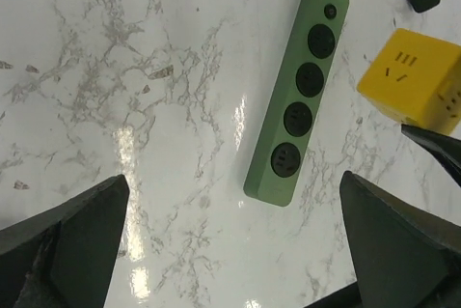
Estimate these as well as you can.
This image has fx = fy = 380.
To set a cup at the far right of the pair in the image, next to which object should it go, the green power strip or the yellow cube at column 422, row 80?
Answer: the yellow cube
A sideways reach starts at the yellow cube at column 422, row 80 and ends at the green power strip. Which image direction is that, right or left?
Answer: left
